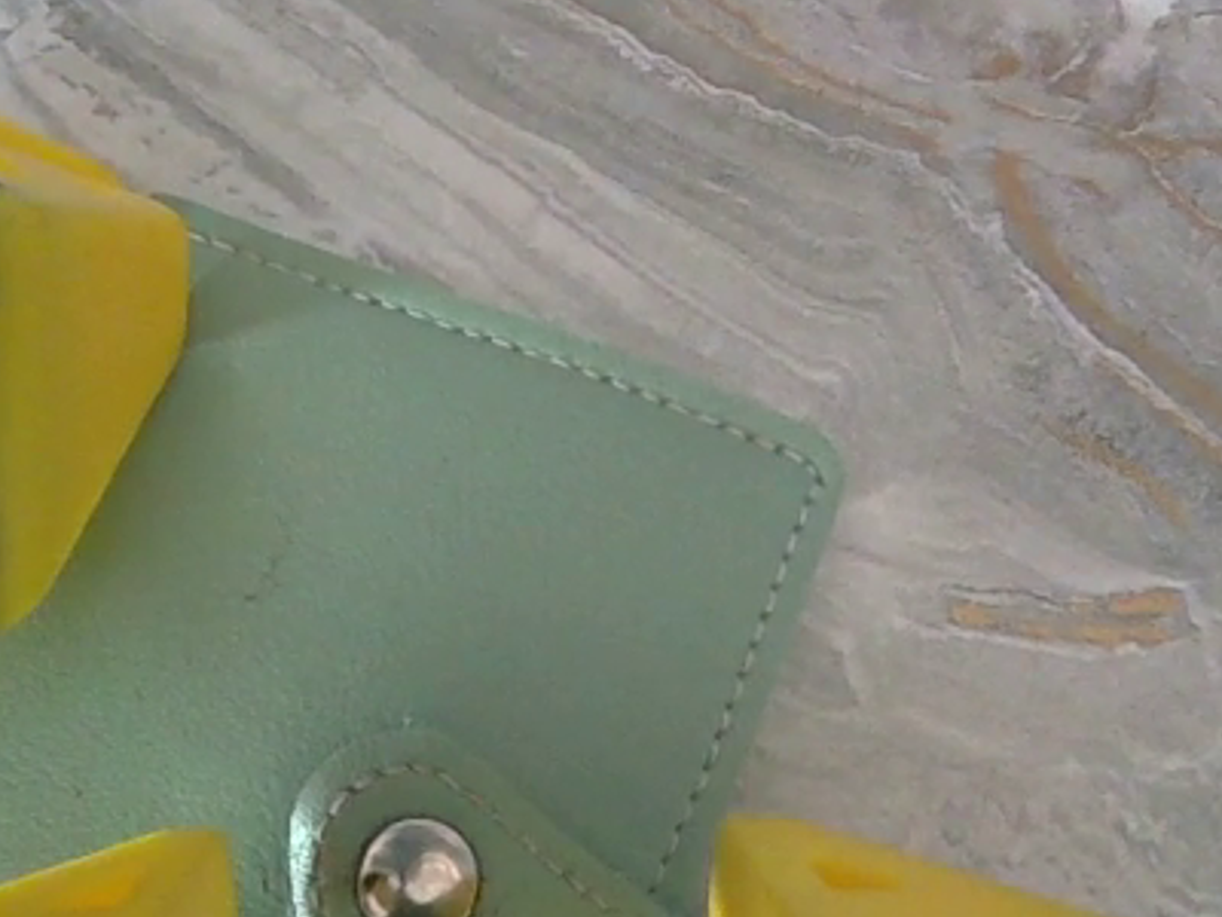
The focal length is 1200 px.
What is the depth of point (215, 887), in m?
0.087
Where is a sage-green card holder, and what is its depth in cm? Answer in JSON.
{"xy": [435, 557], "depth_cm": 11.9}
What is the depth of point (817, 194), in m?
0.131
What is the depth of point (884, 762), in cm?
11.8
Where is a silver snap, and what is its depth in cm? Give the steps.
Position in the image: (420, 869)
Opposite edges: (358, 881), (478, 881)
Apparent size = 478 - 358 = 120 px
Physical size ~ 1.0 cm
Distance = focal length * physical size / apparent size = 1200 * 1.0 / 120 = 10.0 cm
